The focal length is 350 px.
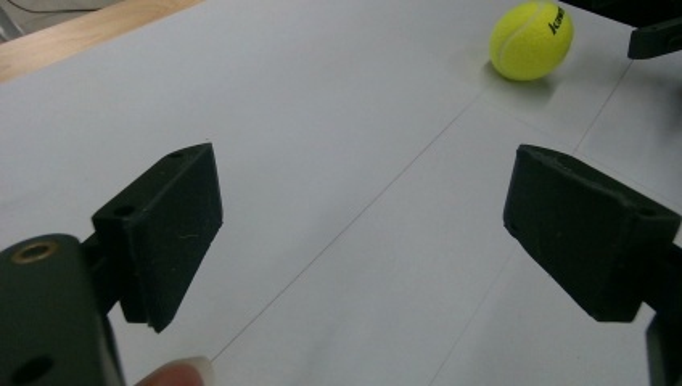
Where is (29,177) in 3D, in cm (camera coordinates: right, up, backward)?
(-21.2, 1.1, -23.5)

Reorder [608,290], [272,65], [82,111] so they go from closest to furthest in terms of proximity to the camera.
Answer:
[608,290]
[82,111]
[272,65]

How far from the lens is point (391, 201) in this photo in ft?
0.80

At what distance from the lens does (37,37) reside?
0.36 meters

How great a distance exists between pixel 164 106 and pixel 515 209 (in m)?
0.28

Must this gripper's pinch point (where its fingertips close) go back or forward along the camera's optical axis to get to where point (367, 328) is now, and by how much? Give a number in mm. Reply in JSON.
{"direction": "forward", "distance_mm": 84}

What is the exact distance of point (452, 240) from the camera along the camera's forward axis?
0.23 meters

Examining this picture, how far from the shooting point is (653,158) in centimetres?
28.8

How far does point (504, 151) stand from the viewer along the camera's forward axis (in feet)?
0.92

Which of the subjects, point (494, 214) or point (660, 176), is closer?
point (494, 214)

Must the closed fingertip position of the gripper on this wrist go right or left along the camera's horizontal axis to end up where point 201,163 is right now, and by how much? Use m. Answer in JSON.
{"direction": "left", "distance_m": 0.040}

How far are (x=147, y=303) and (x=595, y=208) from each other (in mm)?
94

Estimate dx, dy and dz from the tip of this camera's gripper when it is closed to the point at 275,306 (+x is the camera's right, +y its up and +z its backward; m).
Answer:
(-0.041, -0.068, -0.087)

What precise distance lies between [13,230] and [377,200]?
22.9 cm

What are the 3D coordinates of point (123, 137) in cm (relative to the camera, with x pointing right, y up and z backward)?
(-16.4, 4.2, -26.1)

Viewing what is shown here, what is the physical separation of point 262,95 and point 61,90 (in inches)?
6.53

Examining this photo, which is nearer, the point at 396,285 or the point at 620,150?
the point at 396,285

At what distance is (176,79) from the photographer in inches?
11.91

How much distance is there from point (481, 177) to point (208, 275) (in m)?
0.20

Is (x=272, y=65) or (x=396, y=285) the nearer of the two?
(x=396, y=285)

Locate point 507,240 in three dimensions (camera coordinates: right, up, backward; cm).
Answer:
(11.1, -3.1, -23.2)

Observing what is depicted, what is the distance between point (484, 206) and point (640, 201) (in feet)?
0.61

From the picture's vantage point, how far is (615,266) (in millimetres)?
68

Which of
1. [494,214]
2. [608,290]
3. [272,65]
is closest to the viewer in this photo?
[608,290]

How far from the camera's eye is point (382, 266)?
214 millimetres

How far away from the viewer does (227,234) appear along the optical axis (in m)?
0.22

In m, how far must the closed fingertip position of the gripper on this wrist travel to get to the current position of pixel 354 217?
0.13
